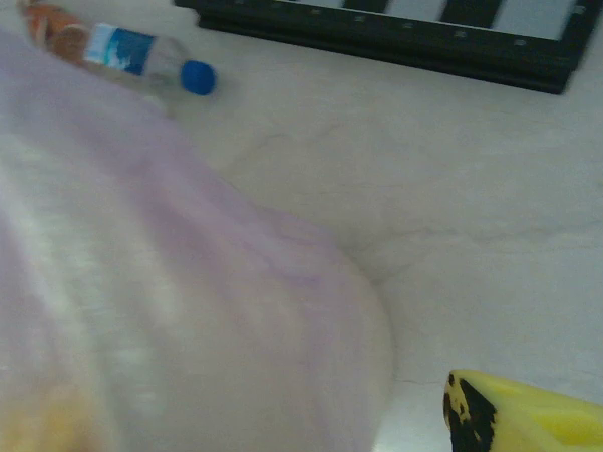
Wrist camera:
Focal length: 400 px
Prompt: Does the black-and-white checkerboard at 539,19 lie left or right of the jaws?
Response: right

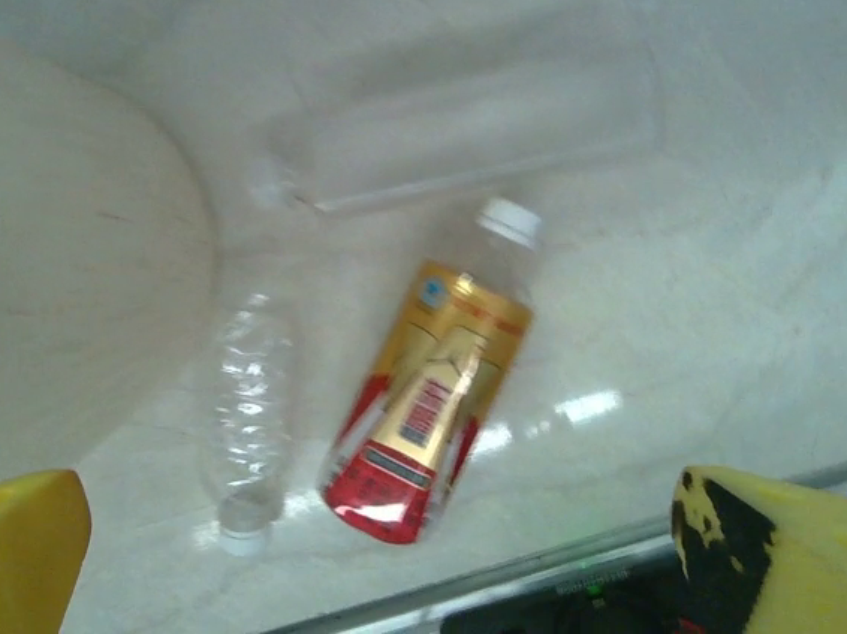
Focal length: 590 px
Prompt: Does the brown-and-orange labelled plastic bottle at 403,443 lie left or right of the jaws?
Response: right

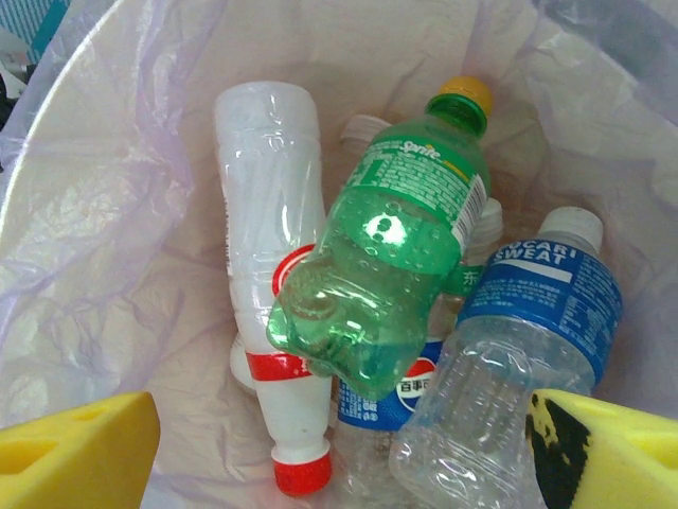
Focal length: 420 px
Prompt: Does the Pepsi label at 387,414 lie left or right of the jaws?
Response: right

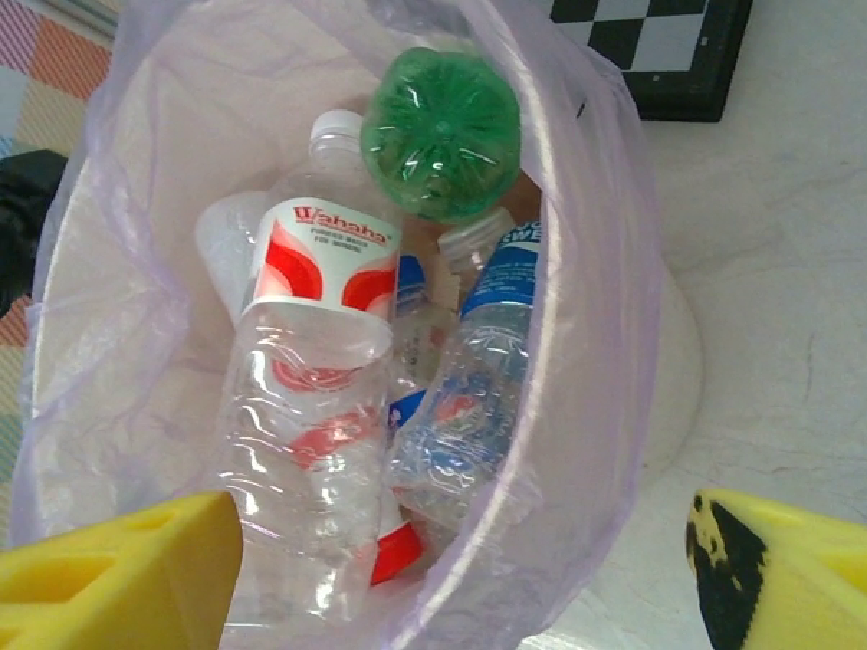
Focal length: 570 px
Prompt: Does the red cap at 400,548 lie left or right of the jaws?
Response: left

